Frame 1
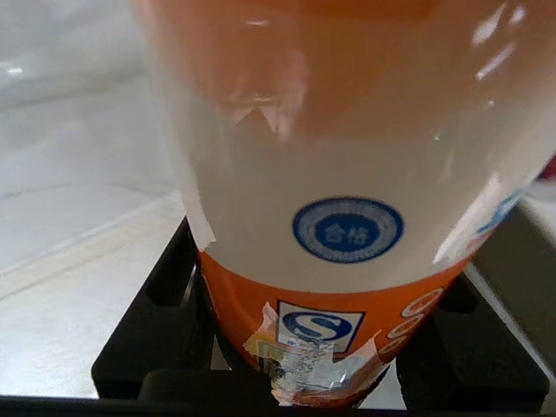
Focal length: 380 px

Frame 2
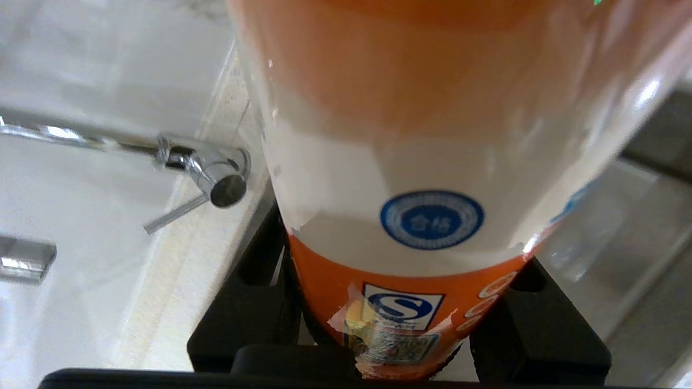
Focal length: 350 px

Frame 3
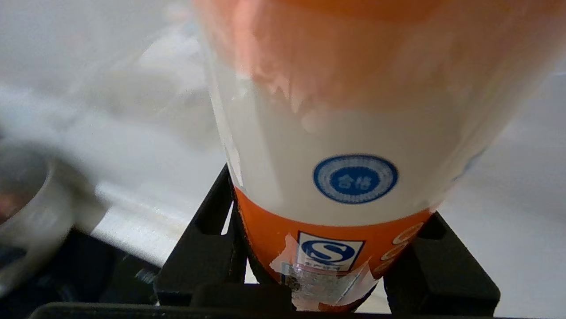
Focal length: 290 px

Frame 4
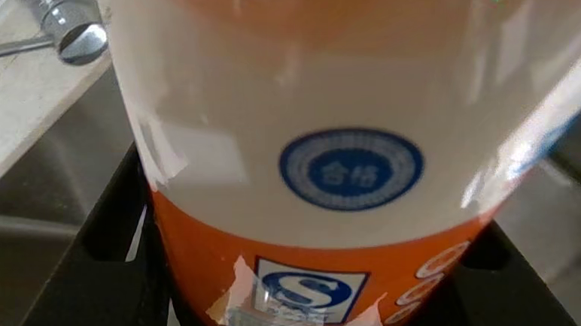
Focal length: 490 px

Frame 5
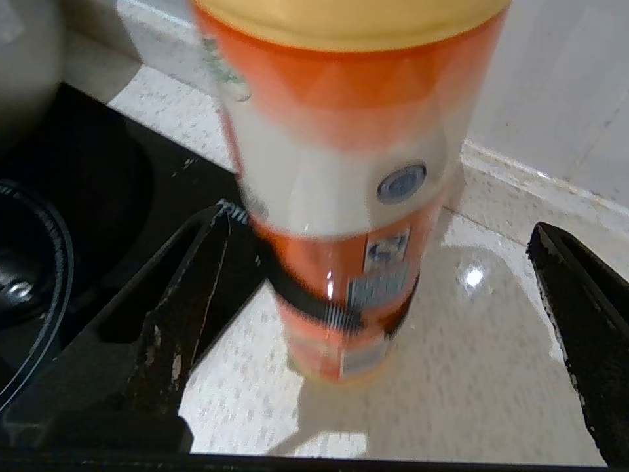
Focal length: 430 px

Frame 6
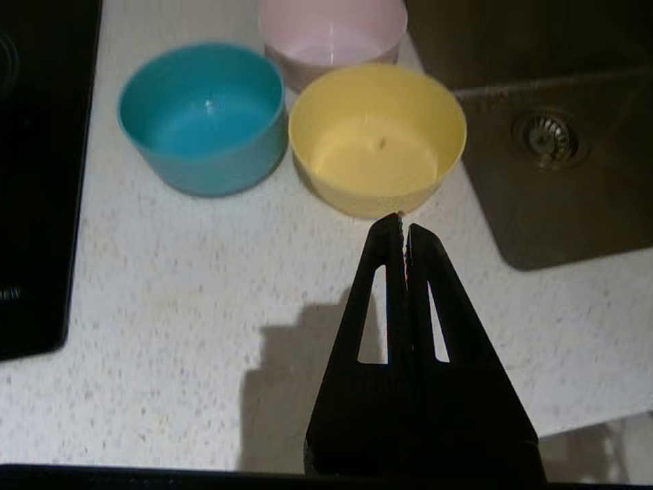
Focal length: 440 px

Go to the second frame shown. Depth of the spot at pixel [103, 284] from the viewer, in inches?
About 19.7 inches

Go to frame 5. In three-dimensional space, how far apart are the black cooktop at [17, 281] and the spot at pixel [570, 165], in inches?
About 12.4 inches

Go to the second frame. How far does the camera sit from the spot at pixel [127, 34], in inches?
About 14.5 inches

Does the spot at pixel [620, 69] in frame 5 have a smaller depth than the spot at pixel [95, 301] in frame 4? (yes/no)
No

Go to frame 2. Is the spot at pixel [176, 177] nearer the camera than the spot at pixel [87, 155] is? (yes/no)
No

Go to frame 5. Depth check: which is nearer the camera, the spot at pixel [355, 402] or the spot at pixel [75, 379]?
The spot at pixel [75, 379]

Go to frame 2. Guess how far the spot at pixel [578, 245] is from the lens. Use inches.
About 16.9 inches

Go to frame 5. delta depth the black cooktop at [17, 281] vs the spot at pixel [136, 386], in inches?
About 6.5 inches

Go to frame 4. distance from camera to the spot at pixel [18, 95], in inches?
About 18.8 inches

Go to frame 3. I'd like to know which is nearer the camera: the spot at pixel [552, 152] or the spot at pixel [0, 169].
The spot at pixel [552, 152]

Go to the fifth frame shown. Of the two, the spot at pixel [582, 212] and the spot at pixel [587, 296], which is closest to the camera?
The spot at pixel [587, 296]

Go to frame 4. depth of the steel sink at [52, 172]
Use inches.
About 20.0 inches

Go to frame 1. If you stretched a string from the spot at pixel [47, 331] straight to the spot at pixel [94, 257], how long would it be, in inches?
About 4.8 inches

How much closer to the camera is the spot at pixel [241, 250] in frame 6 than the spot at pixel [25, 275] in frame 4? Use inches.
8.2 inches

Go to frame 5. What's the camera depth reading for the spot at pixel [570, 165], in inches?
About 9.2 inches

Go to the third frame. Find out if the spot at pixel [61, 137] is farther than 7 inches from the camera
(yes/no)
Yes

